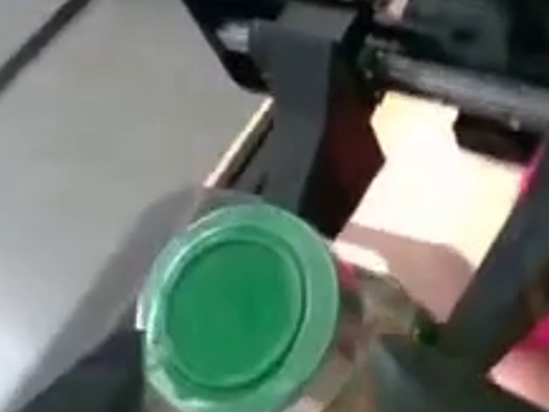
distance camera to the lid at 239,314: 4.9 inches
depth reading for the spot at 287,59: 9.0 inches
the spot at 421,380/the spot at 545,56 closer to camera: The spot at 421,380
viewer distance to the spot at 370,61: 9.1 inches
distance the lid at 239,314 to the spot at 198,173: 66.2 inches
